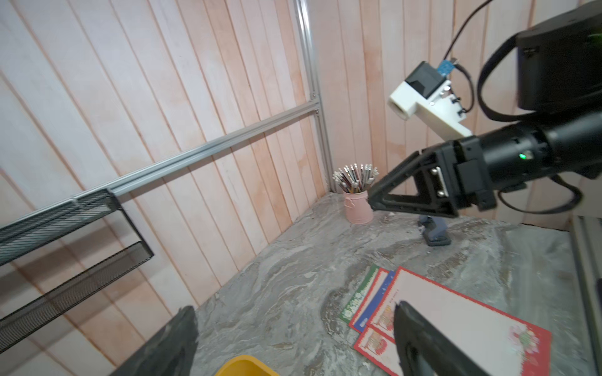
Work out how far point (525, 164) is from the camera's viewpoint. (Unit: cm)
18.2cm
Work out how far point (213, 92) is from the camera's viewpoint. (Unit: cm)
58.4cm
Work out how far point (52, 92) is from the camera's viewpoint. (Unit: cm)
38.1cm
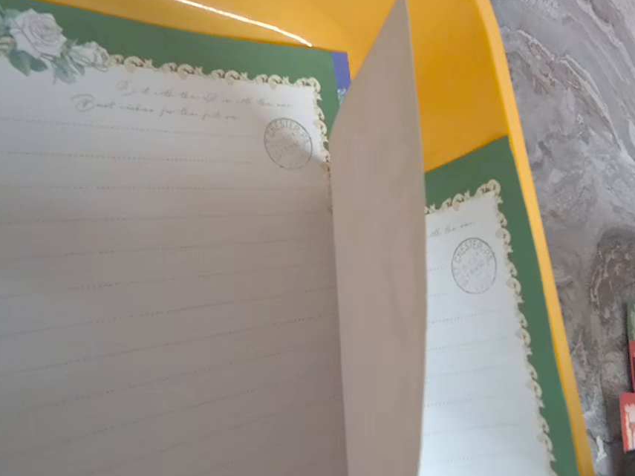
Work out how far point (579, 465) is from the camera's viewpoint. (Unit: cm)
13.0cm
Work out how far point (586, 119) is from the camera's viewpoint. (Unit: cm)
32.2cm
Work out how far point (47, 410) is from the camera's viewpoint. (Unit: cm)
13.9cm
